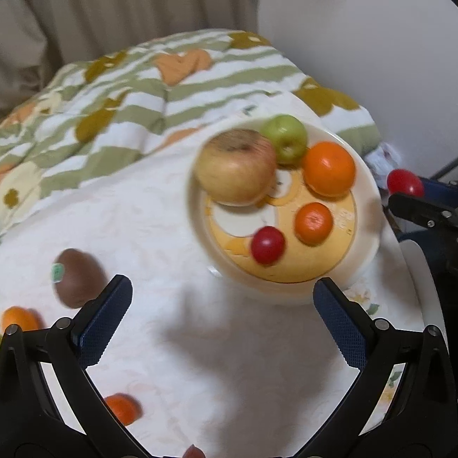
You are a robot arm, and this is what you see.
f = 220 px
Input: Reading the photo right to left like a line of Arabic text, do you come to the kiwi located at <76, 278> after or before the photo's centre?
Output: after
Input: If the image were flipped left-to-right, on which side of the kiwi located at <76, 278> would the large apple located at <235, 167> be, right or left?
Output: left
